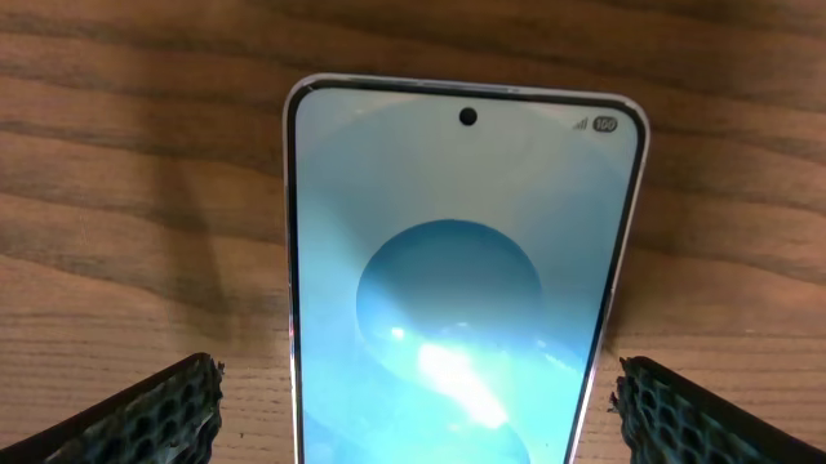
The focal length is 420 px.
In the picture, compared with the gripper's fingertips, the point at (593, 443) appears lower.
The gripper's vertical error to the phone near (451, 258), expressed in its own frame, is 2.7 cm up.
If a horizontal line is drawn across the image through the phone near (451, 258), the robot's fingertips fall below it.
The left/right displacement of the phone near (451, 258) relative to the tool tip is 0.8 cm to the right.
